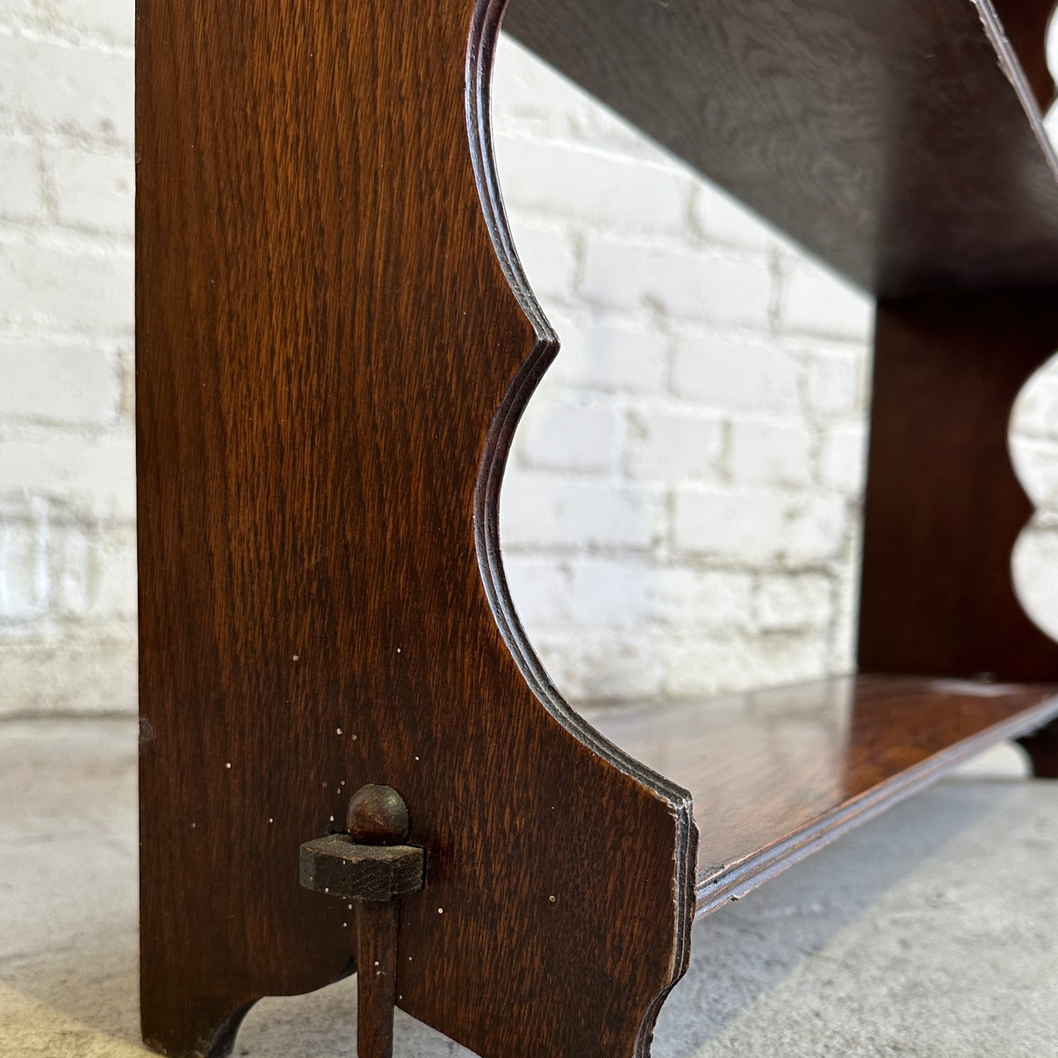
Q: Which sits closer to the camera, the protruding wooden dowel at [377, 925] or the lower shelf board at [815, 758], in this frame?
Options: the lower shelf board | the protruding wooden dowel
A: the protruding wooden dowel
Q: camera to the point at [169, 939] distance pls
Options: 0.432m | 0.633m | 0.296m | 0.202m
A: 0.633m
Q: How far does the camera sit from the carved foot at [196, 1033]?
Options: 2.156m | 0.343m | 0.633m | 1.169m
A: 0.633m
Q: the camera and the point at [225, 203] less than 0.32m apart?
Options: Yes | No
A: No
